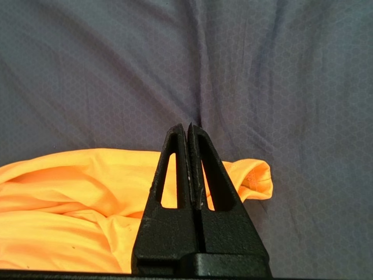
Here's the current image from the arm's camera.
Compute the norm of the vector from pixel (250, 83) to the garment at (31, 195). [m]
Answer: 0.277 m
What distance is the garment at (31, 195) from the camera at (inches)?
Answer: 10.8 in
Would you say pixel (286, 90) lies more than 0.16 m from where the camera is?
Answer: yes
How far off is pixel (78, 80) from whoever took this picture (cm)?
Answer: 30.6 cm
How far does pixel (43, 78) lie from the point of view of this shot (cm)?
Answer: 31.2 cm
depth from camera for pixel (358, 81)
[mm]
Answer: 260 mm
